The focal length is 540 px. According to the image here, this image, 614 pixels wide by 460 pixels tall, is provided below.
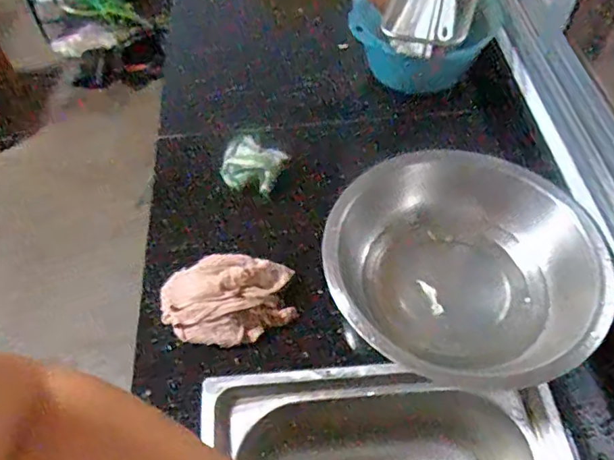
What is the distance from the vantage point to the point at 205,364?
0.64 m

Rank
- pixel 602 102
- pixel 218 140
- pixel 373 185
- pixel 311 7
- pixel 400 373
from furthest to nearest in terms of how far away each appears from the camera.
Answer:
pixel 311 7, pixel 218 140, pixel 602 102, pixel 373 185, pixel 400 373

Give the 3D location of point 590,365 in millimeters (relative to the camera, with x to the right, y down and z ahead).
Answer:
(321, 154, 621)

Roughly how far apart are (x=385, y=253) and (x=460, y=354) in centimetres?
15.7

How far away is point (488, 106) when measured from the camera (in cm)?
77.6

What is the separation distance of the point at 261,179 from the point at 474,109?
0.32m

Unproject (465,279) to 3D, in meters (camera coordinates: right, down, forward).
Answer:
(0.208, 0.066, 0.715)

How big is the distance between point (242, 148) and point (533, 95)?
17.44 inches

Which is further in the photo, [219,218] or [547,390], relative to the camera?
[219,218]

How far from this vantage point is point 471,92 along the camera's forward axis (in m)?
0.80

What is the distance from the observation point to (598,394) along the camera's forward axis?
0.61m

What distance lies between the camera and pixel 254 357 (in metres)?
0.64

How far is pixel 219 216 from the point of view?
81.5 cm

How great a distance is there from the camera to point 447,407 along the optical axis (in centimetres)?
75.3

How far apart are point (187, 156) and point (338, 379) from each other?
1.360ft

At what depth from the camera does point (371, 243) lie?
2.326ft

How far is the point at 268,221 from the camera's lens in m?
0.84

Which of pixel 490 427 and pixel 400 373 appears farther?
pixel 490 427

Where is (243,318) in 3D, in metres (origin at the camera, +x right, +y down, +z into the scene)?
(-0.077, 0.107, 0.646)

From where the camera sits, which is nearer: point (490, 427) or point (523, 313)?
point (523, 313)

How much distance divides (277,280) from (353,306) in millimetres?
100

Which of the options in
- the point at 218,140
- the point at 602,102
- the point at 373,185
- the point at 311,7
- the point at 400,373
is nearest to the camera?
the point at 400,373

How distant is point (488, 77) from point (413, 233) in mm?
279
